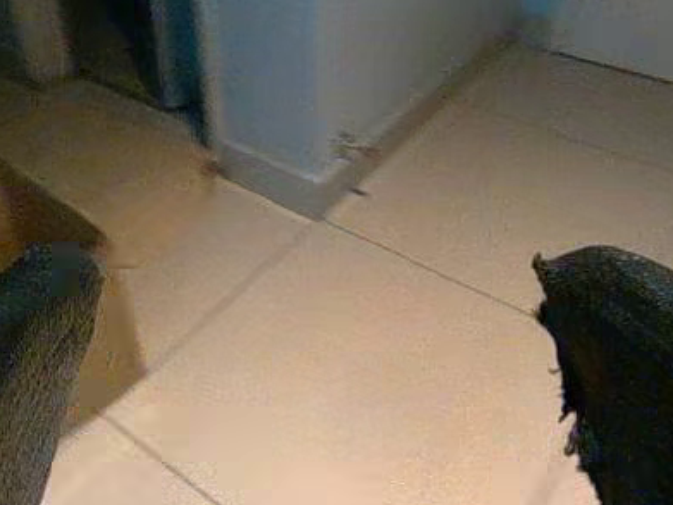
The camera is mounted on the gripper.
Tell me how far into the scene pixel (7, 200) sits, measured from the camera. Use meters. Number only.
0.990

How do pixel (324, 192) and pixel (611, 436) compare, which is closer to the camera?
pixel (611, 436)

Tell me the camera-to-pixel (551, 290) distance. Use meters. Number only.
0.101

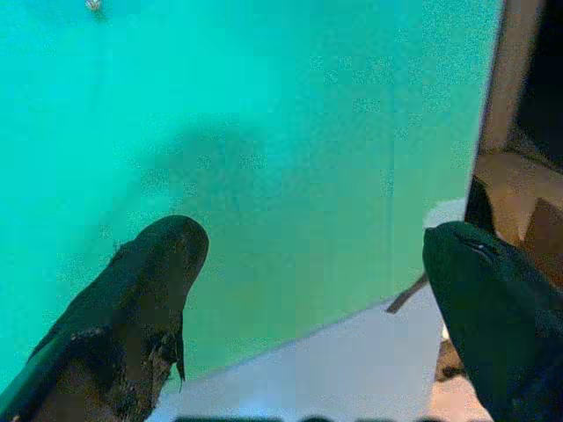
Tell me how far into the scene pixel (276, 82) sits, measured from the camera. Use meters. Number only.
0.204

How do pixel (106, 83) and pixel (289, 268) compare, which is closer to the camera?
pixel (106, 83)

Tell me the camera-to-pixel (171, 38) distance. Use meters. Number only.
0.175

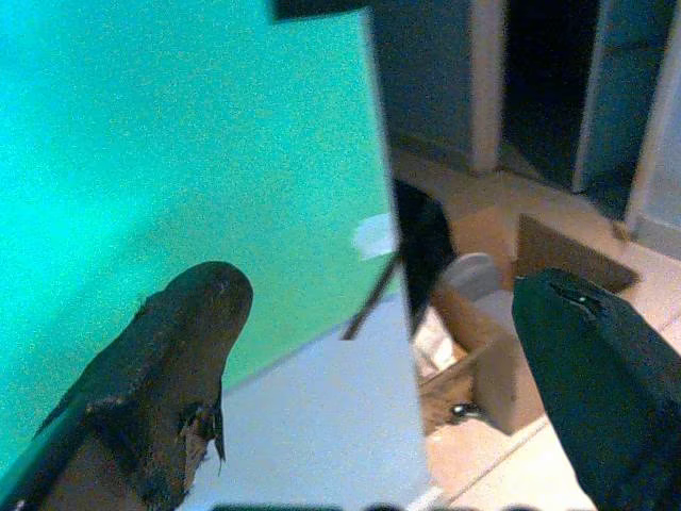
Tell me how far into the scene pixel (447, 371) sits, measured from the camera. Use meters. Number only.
0.818

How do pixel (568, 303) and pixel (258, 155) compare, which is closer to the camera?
pixel (568, 303)

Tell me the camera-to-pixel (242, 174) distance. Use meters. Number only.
0.303

